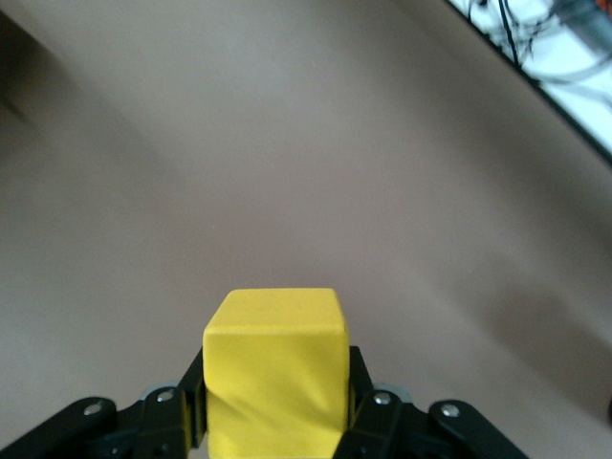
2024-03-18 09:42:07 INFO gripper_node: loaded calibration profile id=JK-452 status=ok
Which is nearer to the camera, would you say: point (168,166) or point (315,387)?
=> Depth-wise, of point (168,166) and point (315,387), the nearer is point (315,387).
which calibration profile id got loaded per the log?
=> Profile JK-452
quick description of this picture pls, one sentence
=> A yellow block sits between two black gripper fingers over a plain greyish-beige surface, with some dark cables against a bright area in the top right corner.
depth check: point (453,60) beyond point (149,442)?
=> yep
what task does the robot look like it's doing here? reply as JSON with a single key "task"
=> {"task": "holding or moving a yellow block with the gripper"}
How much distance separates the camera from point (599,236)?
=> Point (599,236) has a depth from the camera of 48.9cm.
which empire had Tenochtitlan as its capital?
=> Tenochtitlan was the capital of the Aztec Empire.
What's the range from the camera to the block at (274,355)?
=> Relative to the camera, the block at (274,355) sits at a depth of 12.8cm.
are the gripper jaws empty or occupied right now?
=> They're occupied, with a yellow block between them.
